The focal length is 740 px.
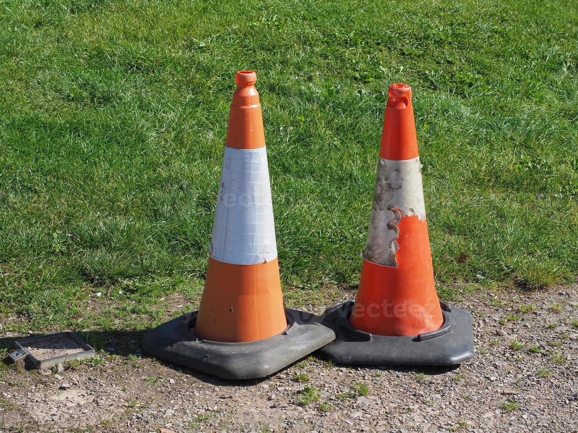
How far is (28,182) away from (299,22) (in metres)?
3.81

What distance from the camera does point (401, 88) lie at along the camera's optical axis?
143 inches

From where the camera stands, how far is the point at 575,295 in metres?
4.59

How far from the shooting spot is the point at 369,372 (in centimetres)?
364

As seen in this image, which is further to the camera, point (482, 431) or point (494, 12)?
point (494, 12)

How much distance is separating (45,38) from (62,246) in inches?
134

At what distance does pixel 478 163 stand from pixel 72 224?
11.2ft

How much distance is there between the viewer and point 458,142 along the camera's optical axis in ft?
21.4

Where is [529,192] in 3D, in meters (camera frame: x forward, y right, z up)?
(6.00, 1.97, 0.20)

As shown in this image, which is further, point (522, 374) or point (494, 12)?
point (494, 12)

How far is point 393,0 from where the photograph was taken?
28.9 feet

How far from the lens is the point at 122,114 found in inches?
245

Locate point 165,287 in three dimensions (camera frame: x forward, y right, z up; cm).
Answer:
(448, -75, -43)

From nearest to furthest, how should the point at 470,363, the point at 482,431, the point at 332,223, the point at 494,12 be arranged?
the point at 482,431
the point at 470,363
the point at 332,223
the point at 494,12

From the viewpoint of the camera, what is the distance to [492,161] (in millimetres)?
6337

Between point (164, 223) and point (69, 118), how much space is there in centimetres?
170

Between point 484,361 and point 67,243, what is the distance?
267 cm

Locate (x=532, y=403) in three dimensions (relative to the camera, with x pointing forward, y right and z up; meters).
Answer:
(3.43, 1.14, -0.87)

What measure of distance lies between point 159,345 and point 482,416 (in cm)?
158

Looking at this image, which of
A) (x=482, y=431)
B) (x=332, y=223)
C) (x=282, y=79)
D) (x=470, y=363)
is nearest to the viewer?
(x=482, y=431)

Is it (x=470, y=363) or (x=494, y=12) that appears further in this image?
(x=494, y=12)

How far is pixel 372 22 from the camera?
320 inches

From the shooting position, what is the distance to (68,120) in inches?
240
